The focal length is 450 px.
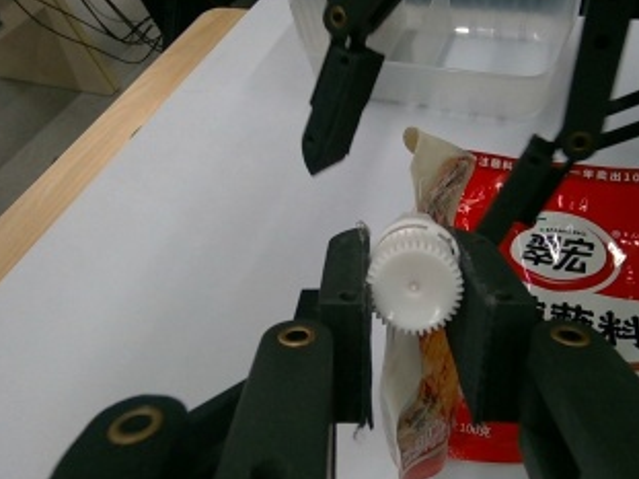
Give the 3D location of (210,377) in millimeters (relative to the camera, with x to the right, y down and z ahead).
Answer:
(-69, 89, 296)

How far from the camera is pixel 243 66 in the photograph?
49.6 cm

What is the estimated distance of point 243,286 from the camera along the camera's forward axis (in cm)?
33.1

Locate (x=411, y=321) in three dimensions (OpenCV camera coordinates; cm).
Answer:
(1.8, 1.6, 8.6)

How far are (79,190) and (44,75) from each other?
1520 millimetres

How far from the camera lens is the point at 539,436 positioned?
2.56 inches

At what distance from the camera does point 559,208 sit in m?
0.30

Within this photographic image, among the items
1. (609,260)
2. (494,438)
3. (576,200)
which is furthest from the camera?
(576,200)

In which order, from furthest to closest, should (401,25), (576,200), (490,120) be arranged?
(401,25), (490,120), (576,200)

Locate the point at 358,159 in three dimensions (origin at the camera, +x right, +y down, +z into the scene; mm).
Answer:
(34, -69, 383)

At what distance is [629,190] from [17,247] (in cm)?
50.8

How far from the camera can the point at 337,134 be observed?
147 mm

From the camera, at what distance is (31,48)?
1575 mm

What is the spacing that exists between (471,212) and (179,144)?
0.916ft

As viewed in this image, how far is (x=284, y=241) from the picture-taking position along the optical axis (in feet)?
1.14

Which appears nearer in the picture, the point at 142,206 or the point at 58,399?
the point at 58,399

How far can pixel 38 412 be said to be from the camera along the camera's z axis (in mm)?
307

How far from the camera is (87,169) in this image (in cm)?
47.3

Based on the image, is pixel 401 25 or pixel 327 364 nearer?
pixel 327 364

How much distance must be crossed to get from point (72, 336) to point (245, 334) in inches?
5.07

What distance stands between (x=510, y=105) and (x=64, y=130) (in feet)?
5.11

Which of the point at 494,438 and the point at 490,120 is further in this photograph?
the point at 490,120

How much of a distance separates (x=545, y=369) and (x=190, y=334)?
0.29m
